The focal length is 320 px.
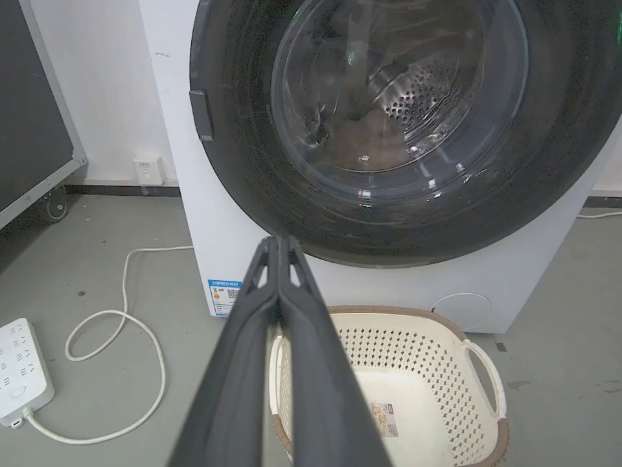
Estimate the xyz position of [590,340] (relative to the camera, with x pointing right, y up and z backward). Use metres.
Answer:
(0.588, -0.226, -0.693)

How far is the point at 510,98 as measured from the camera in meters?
0.41

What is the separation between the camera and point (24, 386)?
54.3cm

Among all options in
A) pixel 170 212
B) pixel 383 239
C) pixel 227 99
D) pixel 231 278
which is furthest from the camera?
pixel 170 212

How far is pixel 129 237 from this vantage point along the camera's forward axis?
0.96 meters

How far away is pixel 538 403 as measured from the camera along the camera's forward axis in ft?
1.93

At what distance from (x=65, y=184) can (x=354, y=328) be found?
1236 millimetres

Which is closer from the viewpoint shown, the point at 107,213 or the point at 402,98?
the point at 402,98

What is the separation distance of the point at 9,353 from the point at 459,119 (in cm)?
94.3

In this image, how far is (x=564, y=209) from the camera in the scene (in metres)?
0.49

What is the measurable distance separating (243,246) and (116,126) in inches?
32.11

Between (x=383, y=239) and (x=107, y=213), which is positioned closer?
(x=383, y=239)

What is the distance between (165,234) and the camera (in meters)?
0.97

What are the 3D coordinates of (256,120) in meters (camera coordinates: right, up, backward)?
(-0.073, 0.151, -0.414)

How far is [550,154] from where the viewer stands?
39.1 centimetres

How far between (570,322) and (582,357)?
9.0cm

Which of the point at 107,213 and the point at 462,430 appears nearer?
the point at 462,430

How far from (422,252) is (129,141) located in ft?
3.41

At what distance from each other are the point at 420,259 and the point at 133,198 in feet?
3.59

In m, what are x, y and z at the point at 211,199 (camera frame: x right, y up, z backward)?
(-0.160, 0.054, -0.497)

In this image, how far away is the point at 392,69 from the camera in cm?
41.5

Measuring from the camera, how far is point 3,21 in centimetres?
71.4

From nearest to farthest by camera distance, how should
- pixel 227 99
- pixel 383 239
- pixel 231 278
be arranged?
pixel 227 99 → pixel 383 239 → pixel 231 278
